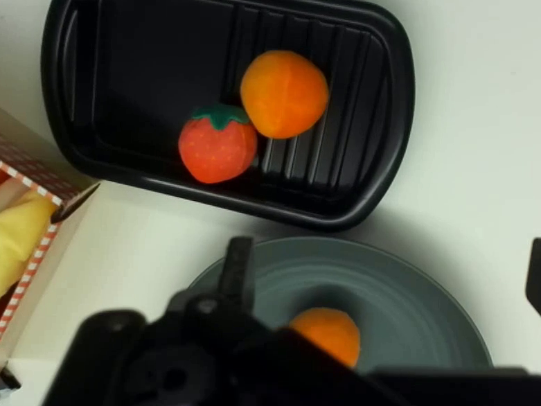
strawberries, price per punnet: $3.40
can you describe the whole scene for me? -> a black tray with a ridged section sits on a white surface, holding a toy strawberry and a round orange piece. below it is a dark grey plate with another orange item, partly hidden by a black gripper. at the left edge there's a box with a red and white checked trim and something yellow inside.
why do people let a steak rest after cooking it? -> resting helps the meat hold on to its juices when you cut it.
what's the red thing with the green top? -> a toy strawberry
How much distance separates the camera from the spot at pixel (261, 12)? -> 33.6 cm
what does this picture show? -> a robot gripper over a white surface with toy fruit in a black tray and an orange item on a grey plate.
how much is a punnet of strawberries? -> a punnet of strawberries is $3.40.
